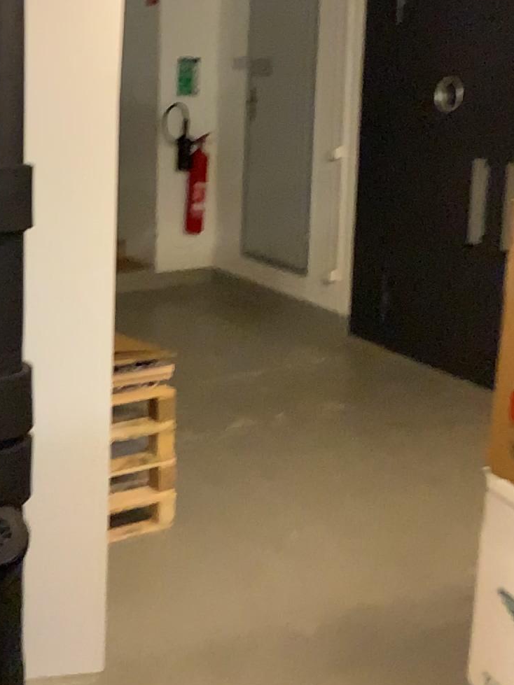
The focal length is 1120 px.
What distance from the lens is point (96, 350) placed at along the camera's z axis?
2.83 meters

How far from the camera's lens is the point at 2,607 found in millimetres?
2636

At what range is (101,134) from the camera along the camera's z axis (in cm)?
266

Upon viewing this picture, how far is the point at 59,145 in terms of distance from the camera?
2.56 meters

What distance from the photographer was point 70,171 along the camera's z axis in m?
2.60

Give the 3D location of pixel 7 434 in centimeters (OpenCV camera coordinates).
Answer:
(-56, 21, 255)

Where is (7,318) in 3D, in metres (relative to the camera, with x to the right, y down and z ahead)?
(-0.57, -0.05, 2.57)

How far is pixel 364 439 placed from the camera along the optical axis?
4.93 meters

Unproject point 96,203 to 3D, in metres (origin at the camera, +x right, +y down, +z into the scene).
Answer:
(-0.39, -0.34, 2.70)

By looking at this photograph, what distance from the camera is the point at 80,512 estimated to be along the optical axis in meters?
2.94

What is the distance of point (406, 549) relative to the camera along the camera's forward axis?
3991mm

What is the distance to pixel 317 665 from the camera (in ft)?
10.7
